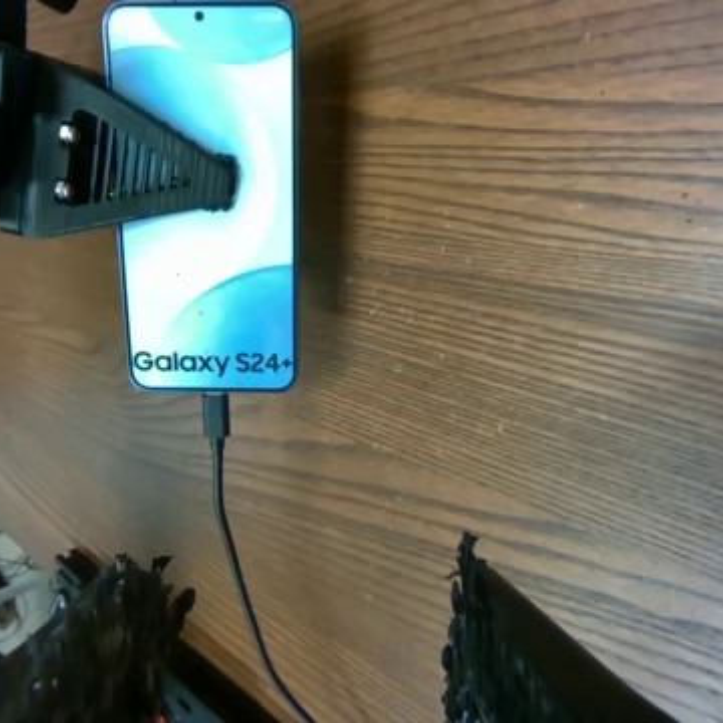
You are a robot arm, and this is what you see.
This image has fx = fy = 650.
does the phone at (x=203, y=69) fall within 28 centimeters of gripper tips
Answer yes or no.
Yes
